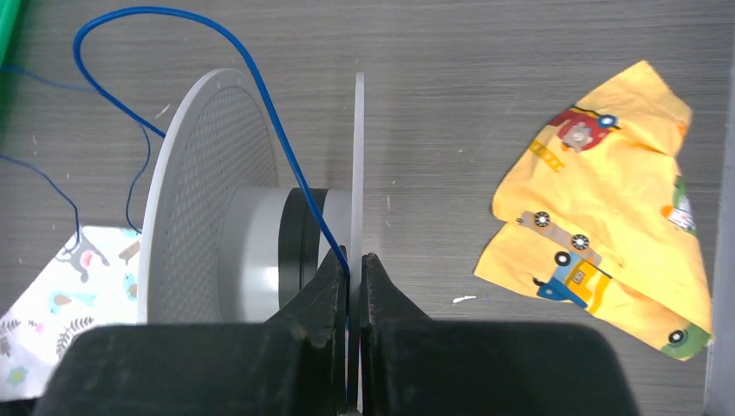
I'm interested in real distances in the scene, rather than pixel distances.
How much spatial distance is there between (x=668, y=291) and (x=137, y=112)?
661 mm

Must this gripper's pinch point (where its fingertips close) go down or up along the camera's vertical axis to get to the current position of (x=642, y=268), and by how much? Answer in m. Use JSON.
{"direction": "down", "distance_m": 0.042}

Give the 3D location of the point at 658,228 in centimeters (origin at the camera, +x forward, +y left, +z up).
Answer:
(39.0, -31.1, -1.6)

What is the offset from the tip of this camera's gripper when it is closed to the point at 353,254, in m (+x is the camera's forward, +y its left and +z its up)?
(-0.031, 0.000, 0.005)

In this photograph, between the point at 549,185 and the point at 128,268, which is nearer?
the point at 549,185

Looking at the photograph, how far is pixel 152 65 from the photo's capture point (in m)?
0.478

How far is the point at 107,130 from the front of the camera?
488 mm

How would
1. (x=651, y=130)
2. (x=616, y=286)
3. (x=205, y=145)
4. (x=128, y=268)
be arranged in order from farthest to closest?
(x=128, y=268)
(x=616, y=286)
(x=651, y=130)
(x=205, y=145)

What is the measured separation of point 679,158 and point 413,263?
32.9 centimetres

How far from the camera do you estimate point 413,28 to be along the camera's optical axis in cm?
44.6

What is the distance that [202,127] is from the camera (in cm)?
14.3

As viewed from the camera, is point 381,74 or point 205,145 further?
point 381,74

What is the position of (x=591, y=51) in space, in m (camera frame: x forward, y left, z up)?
(0.429, -0.265, 0.186)

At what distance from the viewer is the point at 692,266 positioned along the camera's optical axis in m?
0.385

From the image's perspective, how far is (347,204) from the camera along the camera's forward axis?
0.174 m

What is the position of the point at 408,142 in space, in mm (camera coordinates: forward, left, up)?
(454, -55, 85)

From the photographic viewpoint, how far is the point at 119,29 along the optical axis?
479 millimetres

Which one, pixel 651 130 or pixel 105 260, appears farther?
pixel 105 260

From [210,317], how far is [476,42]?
42.6 centimetres

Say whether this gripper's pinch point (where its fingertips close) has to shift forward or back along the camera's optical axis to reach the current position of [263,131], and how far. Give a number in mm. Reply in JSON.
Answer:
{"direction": "forward", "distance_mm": 60}

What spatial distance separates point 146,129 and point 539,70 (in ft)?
1.620

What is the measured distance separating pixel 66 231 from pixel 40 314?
12.1cm

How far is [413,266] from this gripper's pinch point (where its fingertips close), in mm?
322

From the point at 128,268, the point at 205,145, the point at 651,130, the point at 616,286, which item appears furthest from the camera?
the point at 128,268

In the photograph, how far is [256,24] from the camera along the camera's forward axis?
1.520 feet

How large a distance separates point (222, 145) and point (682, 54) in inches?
20.41

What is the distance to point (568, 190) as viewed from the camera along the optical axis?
1.360 ft
